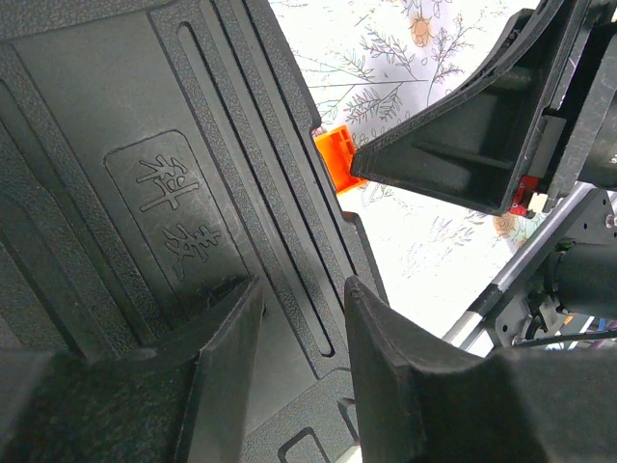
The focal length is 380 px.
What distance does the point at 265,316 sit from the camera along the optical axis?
14.7 cm

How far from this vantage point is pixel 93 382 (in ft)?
0.133

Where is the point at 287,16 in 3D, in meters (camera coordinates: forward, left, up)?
(0.216, 0.013, 0.128)

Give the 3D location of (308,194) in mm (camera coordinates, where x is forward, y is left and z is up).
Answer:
(153, 1, 17)

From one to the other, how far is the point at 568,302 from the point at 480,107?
0.228 metres

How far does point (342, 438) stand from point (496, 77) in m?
0.175

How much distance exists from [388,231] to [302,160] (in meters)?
0.122

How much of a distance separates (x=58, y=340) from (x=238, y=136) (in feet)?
0.293

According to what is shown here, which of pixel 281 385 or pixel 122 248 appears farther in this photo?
pixel 281 385

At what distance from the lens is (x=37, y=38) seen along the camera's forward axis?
10.8cm

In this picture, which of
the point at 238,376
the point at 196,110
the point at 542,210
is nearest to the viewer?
the point at 238,376

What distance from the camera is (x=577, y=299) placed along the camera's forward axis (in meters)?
0.308

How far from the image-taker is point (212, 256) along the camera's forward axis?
0.136 meters

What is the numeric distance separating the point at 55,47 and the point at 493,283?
319 mm

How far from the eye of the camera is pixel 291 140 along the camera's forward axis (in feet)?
0.489

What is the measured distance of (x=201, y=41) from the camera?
13.0cm

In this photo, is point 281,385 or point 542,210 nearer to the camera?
point 281,385

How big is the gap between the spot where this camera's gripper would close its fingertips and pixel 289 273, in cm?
0.6

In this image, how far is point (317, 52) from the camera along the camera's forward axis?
0.226 m

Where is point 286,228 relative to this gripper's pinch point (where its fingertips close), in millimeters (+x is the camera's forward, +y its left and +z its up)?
(1, 6, 22)

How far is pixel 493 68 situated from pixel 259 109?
0.111 meters

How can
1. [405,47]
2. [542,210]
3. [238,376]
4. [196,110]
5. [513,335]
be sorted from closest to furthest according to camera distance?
[238,376] < [196,110] < [542,210] < [405,47] < [513,335]

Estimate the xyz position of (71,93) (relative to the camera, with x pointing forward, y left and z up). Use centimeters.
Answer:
(11.2, 7.3, 4.4)

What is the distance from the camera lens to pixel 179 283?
13.1 cm

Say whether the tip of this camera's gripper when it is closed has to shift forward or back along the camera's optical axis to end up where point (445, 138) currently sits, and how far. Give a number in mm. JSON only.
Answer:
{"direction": "forward", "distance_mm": 39}

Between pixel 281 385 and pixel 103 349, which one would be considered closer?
pixel 103 349

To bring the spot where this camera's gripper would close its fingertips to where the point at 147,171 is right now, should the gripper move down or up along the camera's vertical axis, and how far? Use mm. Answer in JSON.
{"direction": "up", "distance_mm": 40}
